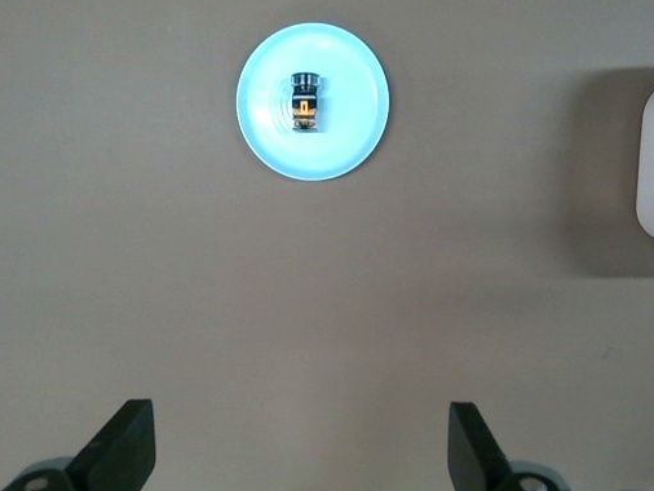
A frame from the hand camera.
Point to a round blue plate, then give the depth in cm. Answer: column 354, row 119, 61 cm
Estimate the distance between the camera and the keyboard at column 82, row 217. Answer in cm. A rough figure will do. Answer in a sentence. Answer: I can't answer that: there isn't a keyboard in the photo.
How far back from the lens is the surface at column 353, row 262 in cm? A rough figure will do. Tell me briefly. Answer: It's roughly 65 cm from the lens.
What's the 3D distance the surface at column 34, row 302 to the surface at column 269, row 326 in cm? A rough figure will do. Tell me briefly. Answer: Somewhere around 33 cm.
